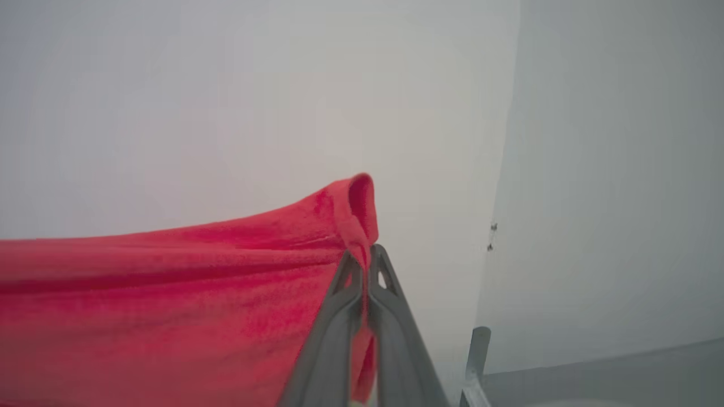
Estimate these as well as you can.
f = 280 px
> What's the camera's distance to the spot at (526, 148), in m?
0.430 metres
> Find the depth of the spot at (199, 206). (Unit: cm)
29.8 centimetres
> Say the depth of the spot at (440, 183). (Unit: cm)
34.0 centimetres
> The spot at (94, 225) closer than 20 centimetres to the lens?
Nope
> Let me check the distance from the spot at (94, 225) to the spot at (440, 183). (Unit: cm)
39.1 centimetres
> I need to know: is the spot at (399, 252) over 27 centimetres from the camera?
Yep
